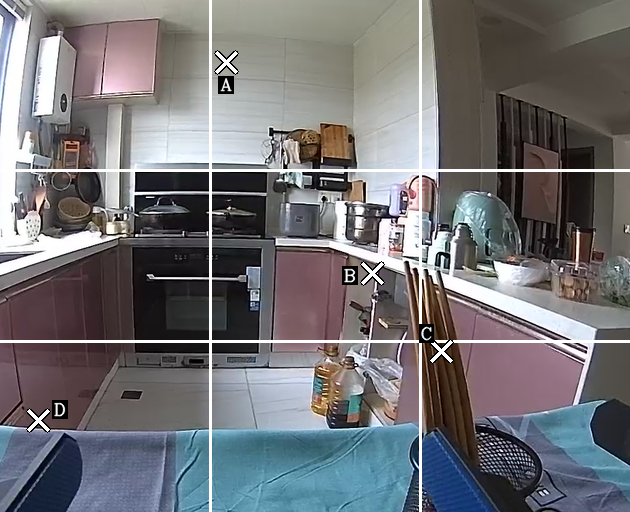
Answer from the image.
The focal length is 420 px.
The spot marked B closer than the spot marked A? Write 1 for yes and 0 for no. 1
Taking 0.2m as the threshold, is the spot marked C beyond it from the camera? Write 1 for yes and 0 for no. 1
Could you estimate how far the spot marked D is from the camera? Approximately 1.0m.
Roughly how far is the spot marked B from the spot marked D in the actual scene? It comes to 1.5m.
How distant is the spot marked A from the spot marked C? 3.0m or so.
